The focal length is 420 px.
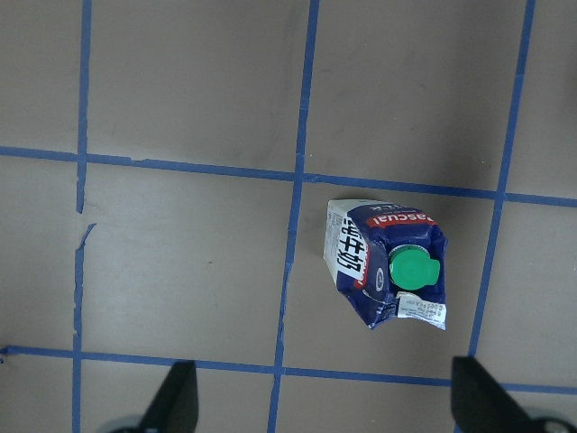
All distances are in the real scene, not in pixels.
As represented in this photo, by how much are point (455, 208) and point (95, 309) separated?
1.463 feet

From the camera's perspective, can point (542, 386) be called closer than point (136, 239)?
No

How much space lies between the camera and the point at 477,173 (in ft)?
1.596

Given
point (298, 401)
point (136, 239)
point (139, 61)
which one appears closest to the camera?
point (139, 61)

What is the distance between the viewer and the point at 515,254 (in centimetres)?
50.4

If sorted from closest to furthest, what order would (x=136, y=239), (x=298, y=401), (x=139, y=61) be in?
(x=139, y=61), (x=136, y=239), (x=298, y=401)

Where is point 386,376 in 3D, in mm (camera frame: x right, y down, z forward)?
(116, 205, 524)

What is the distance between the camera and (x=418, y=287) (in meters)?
0.301

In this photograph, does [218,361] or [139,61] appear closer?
[139,61]

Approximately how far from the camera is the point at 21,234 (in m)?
0.480

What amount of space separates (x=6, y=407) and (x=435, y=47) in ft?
2.204

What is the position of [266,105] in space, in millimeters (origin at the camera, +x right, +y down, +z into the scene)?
(-31, -121, 467)

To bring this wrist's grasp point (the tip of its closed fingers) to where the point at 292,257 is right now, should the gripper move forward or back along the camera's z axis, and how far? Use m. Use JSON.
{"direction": "forward", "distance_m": 0.336}

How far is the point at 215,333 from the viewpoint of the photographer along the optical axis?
507 mm

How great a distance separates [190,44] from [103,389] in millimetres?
425

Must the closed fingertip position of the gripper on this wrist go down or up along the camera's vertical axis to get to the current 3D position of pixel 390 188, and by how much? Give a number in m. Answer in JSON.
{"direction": "up", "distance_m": 0.090}

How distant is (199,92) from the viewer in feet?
1.516

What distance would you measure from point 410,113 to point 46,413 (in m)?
0.575

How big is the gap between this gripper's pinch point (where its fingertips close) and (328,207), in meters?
0.333

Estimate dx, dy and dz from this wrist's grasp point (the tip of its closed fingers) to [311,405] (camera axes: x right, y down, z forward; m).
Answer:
(0.011, 0.183, 0.367)

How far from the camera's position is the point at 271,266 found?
497mm

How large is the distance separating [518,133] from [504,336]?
0.820ft

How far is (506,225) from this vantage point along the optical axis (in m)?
0.498

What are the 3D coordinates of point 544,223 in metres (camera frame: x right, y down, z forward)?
(0.301, 0.011, 0.499)

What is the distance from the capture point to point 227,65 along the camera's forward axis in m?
0.459

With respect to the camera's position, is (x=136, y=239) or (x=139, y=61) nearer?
(x=139, y=61)

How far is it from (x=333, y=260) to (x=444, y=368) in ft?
0.784
